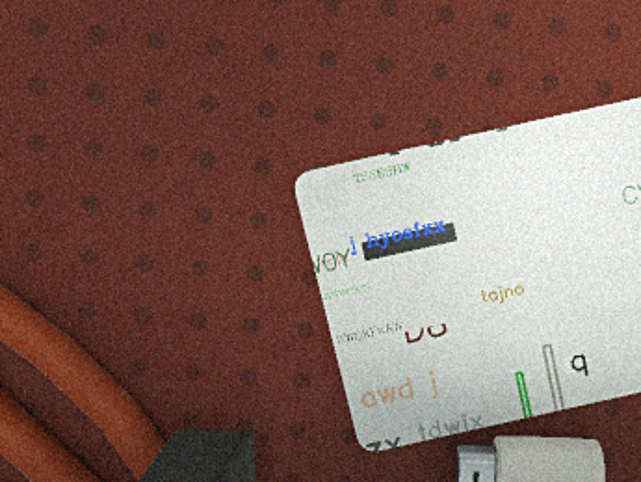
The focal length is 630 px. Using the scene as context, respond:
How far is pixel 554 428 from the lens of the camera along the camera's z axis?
4.60 inches

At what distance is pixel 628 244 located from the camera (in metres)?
0.11

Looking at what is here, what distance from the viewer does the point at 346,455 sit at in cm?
12.5

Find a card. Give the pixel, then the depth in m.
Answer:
(556, 261), 0.109 m

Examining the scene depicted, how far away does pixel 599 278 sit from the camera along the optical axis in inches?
4.27
